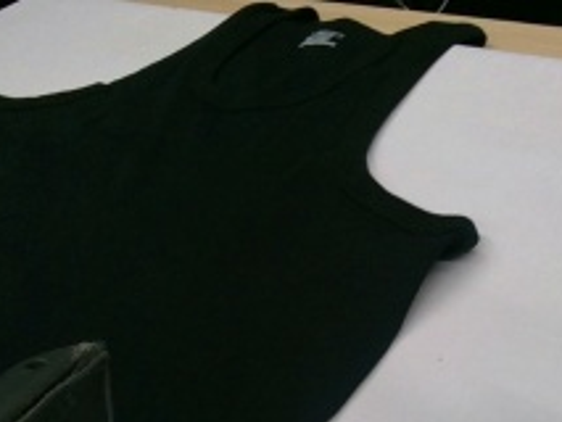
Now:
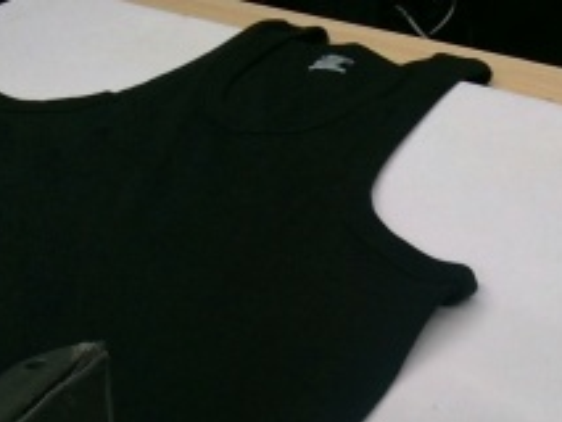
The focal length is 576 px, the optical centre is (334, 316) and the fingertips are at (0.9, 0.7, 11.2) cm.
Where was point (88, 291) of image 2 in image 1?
[83, 272]
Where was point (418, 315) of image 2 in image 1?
[417, 270]
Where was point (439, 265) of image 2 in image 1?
[437, 219]
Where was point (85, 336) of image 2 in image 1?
[84, 331]
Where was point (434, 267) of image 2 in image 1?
[432, 221]
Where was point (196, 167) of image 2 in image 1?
[189, 146]
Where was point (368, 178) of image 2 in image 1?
[362, 142]
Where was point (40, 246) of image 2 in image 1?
[35, 232]
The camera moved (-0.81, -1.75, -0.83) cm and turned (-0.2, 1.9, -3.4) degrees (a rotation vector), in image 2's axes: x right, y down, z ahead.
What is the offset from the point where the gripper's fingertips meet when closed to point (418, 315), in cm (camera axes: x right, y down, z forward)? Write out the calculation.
In image 1: (417, 270)
Lens distortion: small
With the camera's turn undone = (417, 270) rotated by (0.2, -1.9, 3.4) degrees = (400, 273)
Shift in y = 273 − 315 = -42 px
Pixels from centre = 273 − 316 = -43 px
Depth = (focal length × move down − pixels from centre × move ahead) / shift = (576 × (-1.75) − (-43) × (-0.83)) / (-42) = (-1008 − 35.69) / (-42) = -1043.69 / (-42) = 24.8 cm
Right of the camera = (x − centre x) × depth / focal length = (418 − 334) × 24.8 / 576 = 3.6 cm
Down from the camera = (y − centre y) × depth / focal length = (315 − 316) × 24.8 / 576 = 0.0 cm
Offset = (right, down, depth) − fingertips = (3.6, 0.0, 24.8) − (0.9, 0.7, 11.2) = (2.7, -0.7, 13.6) cm
Between the fingers? no
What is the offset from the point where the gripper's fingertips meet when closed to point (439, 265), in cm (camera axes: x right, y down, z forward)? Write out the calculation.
In image 1: (437, 219)
Lens distortion: small
With the camera's turn undone = (437, 219) rotated by (0.2, -1.9, 3.4) degrees = (423, 223)
Shift in y = 223 − 265 = -42 px
Pixels from centre = 223 − 316 = -93 px
Depth = (focal length × move down − pixels from centre × move ahead) / shift = (576 × (-1.75) − (-93) × (-0.83)) / (-42) = (-1008 − 77.19) / (-42) = -1085.19 / (-42) = 25.8 cm
Right of the camera = (x − centre x) × depth / focal length = (439 − 334) × 25.8 / 576 = 4.7 cm
Down from the camera = (y − centre y) × depth / focal length = (265 − 316) × 25.8 / 576 = -2.3 cm
Offset = (right, down, depth) − fingertips = (4.7, -2.3, 25.8) − (0.9, 0.7, 11.2) = (3.8, -3.0, 14.6) cm
Between the fingers? no
